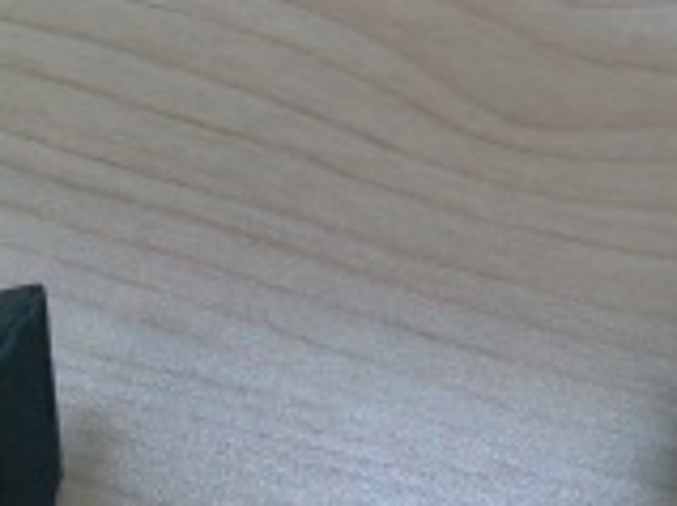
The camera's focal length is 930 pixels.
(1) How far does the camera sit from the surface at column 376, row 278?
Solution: About 11.6 centimetres
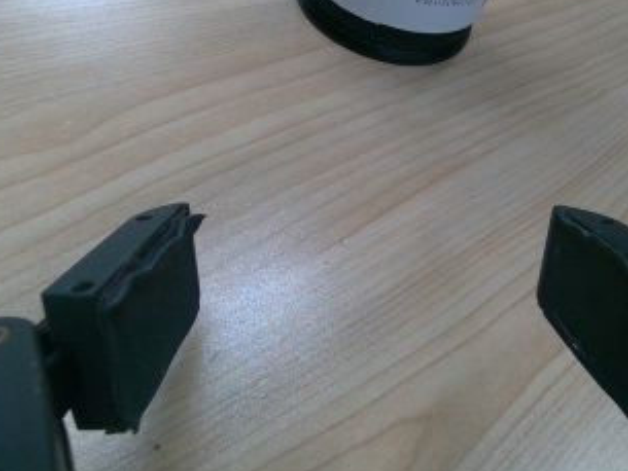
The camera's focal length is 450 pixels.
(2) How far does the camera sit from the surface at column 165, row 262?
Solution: About 8.4 centimetres
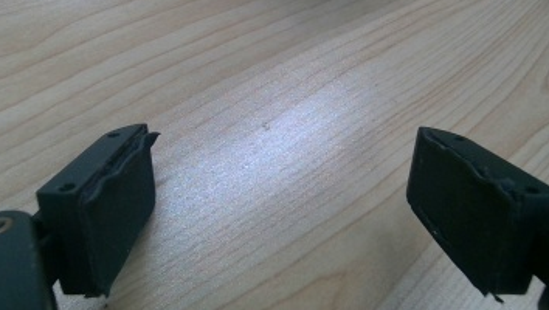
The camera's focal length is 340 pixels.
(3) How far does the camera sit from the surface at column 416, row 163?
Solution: About 9.7 centimetres
